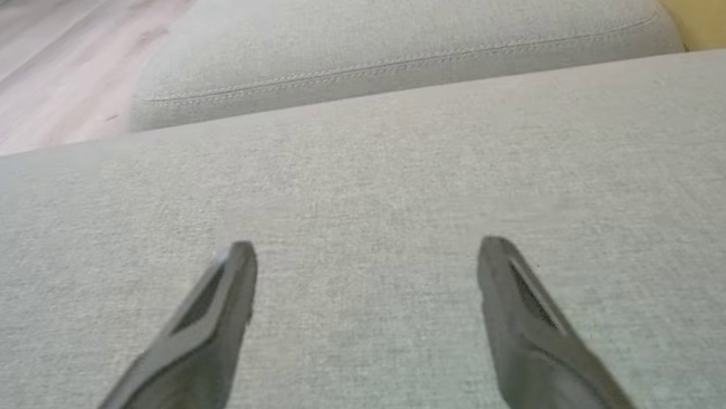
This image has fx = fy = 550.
* **the spot at column 682, row 75 distance from lens:** 317 millimetres
* **camera-to-spot at column 146, row 26 distance:** 1999 millimetres
* **the spot at column 127, row 30 depth from viewpoint:** 1988 millimetres
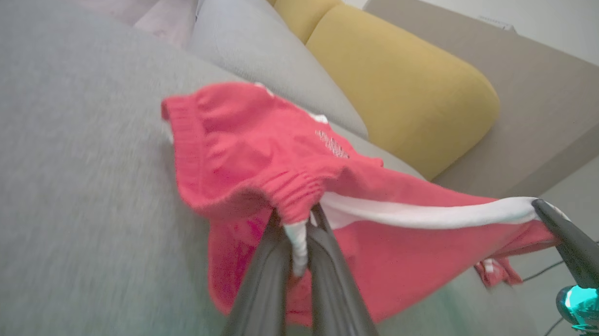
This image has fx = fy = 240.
* **the spot at column 100, row 37 distance from lens:** 227 millimetres
* **camera-to-spot at column 81, row 301 distance:** 93 millimetres
* **the spot at column 260, row 35 depth from viewpoint:** 763 millimetres
